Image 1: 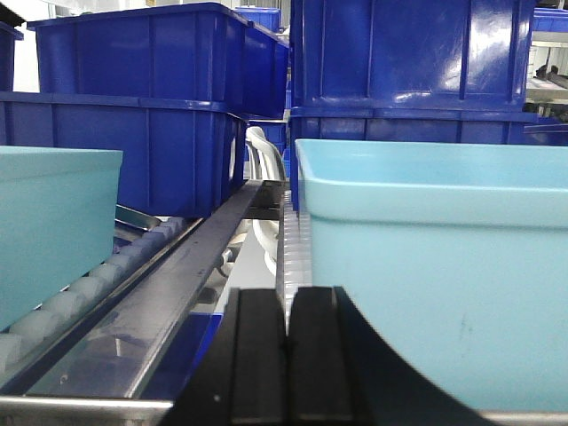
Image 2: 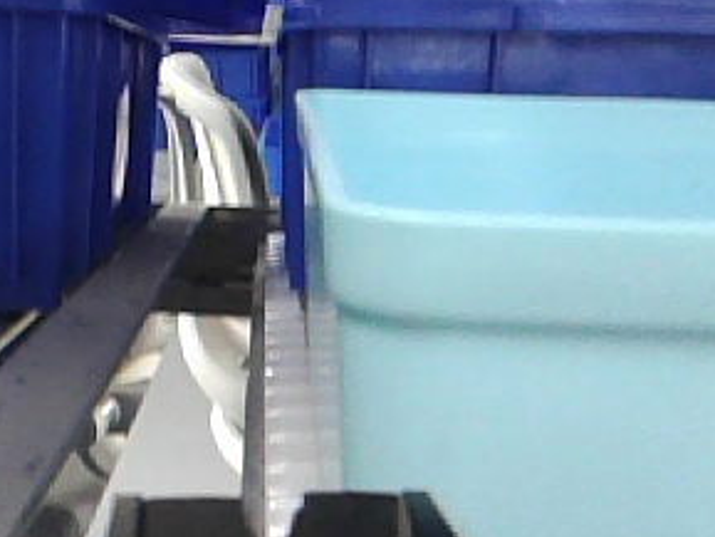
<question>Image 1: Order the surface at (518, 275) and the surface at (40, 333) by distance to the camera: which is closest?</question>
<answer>the surface at (518, 275)</answer>
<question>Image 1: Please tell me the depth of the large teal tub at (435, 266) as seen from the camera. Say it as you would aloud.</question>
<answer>twenty-three centimetres</answer>
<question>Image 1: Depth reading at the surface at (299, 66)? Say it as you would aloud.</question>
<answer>sixty-three centimetres</answer>
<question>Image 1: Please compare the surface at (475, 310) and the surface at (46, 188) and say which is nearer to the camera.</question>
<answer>the surface at (475, 310)</answer>
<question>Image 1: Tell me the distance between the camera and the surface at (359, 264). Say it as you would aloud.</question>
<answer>twenty-two centimetres</answer>
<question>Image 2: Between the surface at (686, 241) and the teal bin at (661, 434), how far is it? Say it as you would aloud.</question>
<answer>four centimetres</answer>
